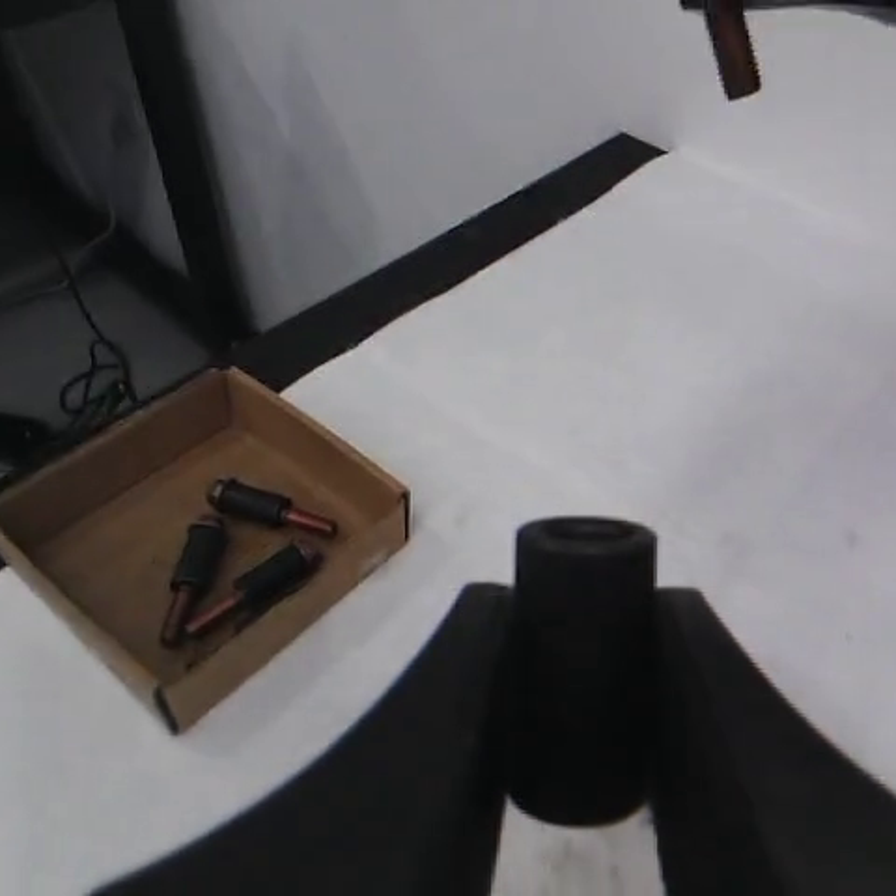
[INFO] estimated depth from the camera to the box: 51.0 centimeters
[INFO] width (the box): 15.7 centimeters
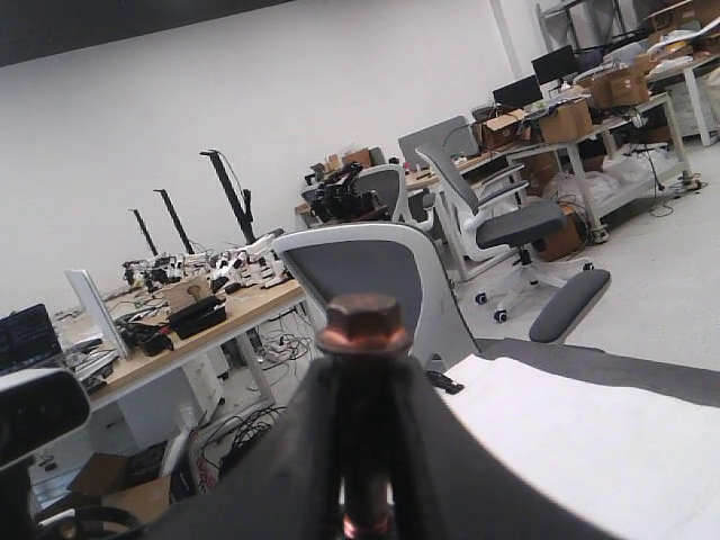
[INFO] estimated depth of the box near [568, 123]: 315.1 centimeters
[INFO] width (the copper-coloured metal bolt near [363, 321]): 1.5 centimeters
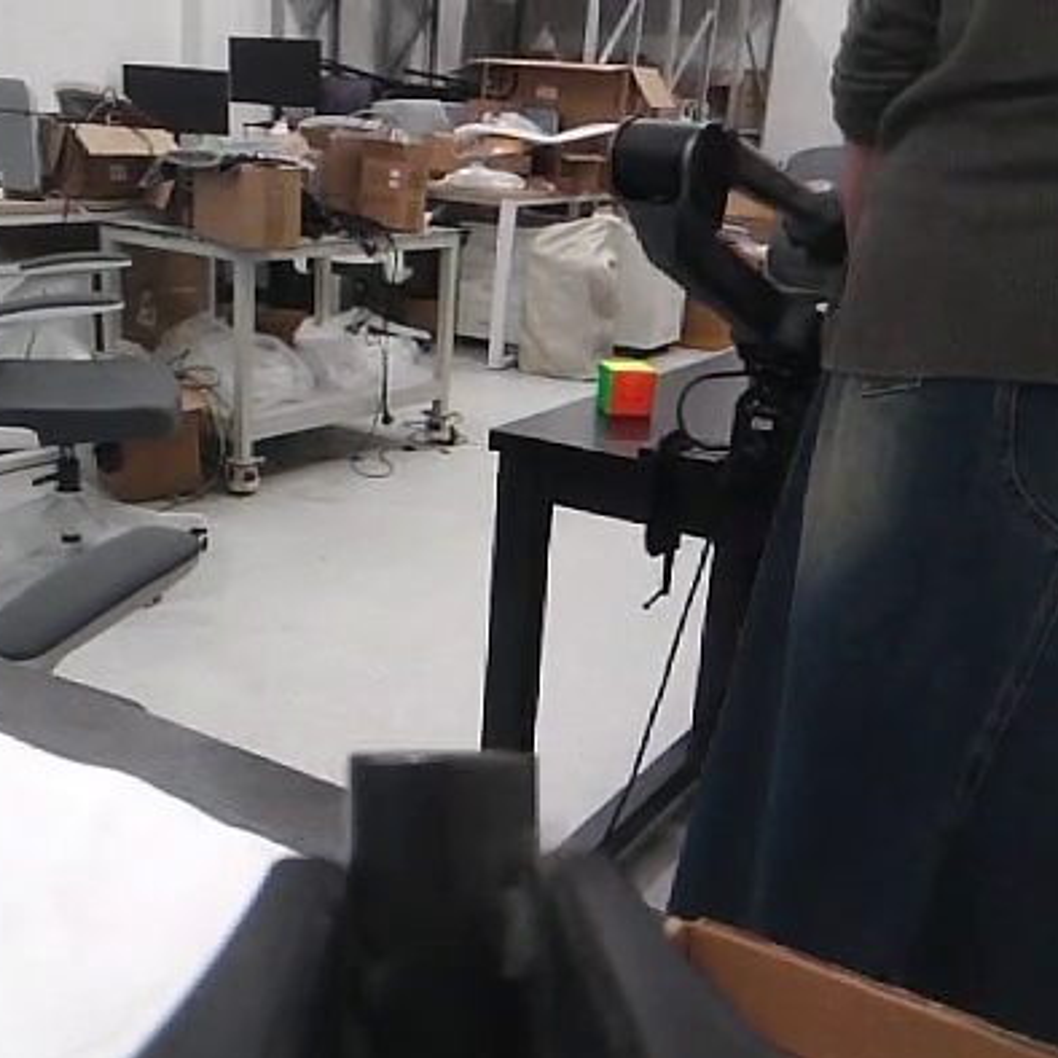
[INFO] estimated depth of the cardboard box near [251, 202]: 332.8 centimeters
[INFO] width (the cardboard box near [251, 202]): 27.4 centimeters
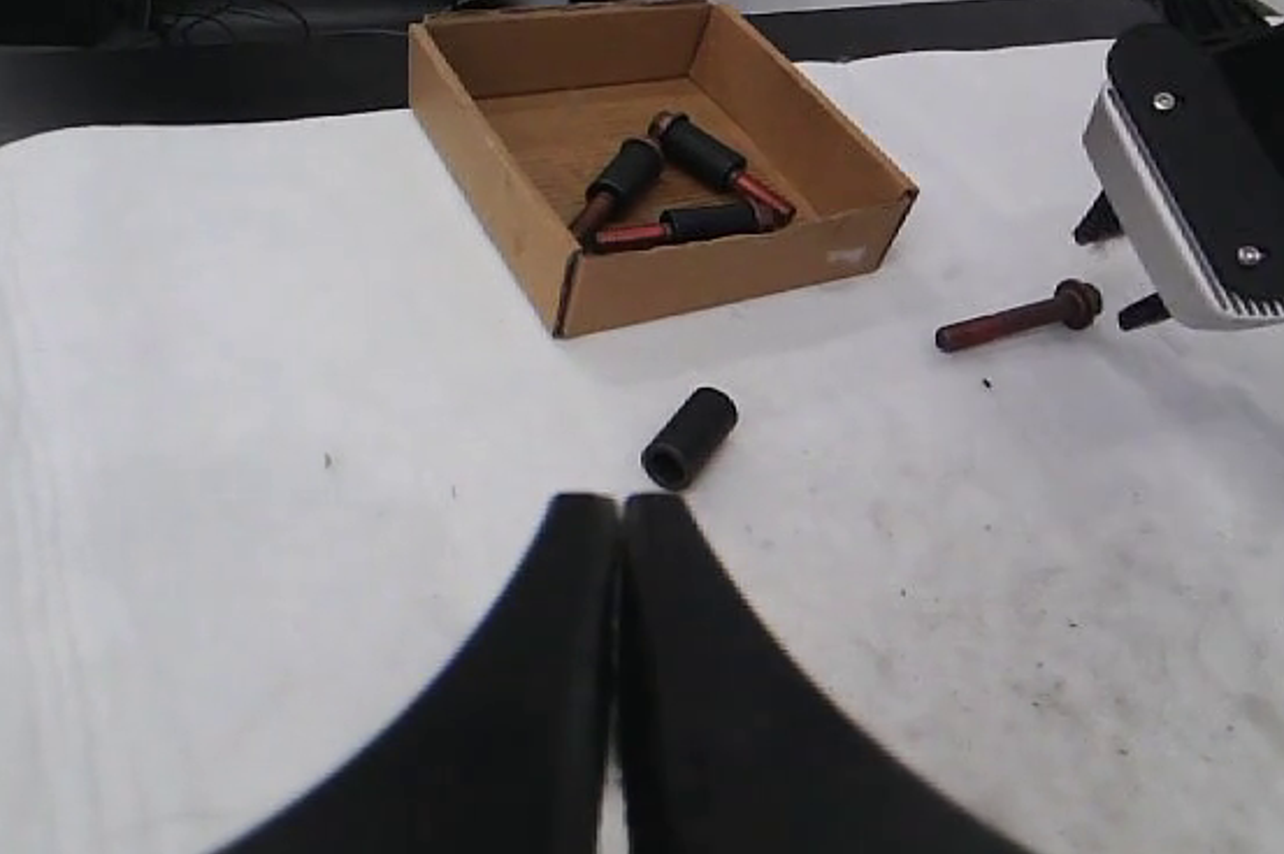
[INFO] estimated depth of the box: 51.3 centimeters
